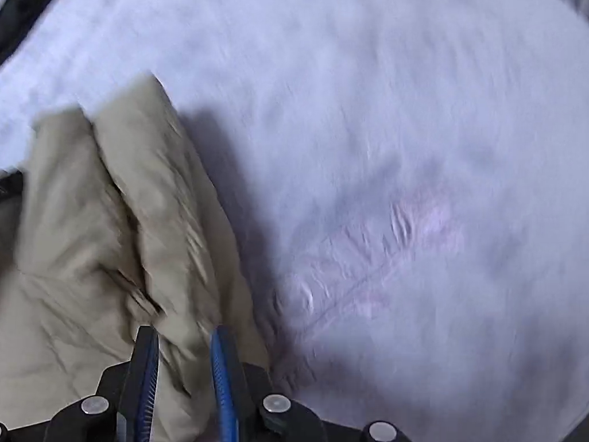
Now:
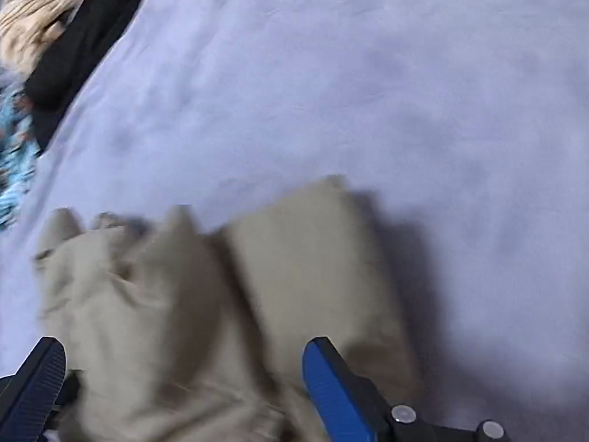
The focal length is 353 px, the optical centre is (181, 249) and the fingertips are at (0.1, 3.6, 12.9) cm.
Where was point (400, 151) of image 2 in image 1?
[199, 87]
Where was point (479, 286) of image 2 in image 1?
[253, 142]
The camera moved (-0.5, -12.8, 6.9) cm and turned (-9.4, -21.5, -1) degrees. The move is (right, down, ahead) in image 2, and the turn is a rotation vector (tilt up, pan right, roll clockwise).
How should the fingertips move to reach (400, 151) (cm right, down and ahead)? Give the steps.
In image 1: (199, 87)
Lens distortion: large, but it mostly cancels out here
Corrected for the turn = (199, 87) rotated by (9.4, 21.5, 1) degrees = (356, -11)
Parallax in y = -11 − 151 = -162 px
Pixels from centre = -11 − 249 = -260 px
Depth = (focal length × move down − pixels from centre × move ahead) / parallax = (353 × (-12.8) − (-260) × 6.9) / (-162) = (-4518.4 − (-1794)) / (-162) = -2724.4 / (-162) = 16.8 cm
Right of the camera ≈ 12.5 cm
Down from the camera ≈ -5.6 cm
From the fingertips = (right, down, depth) − fingertips = (12.5, -5.6, 16.8) − (0.1, 3.6, 12.9) = (12.4, -9.2, 3.9) cm
Between the fingers? no
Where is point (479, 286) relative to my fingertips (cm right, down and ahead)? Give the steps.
In image 1: (253, 142)
Lens distortion: too large to triangulate
Depth ≈ 12.3 cm
Right of the camera ≈ 14.2 cm
Down from the camera ≈ 1.8 cm
From the fingertips = (right, down, depth) − fingertips = (14.2, 1.8, 12.3) − (0.1, 3.6, 12.9) = (14.1, -1.8, -0.6) cm
Between the fingers? no
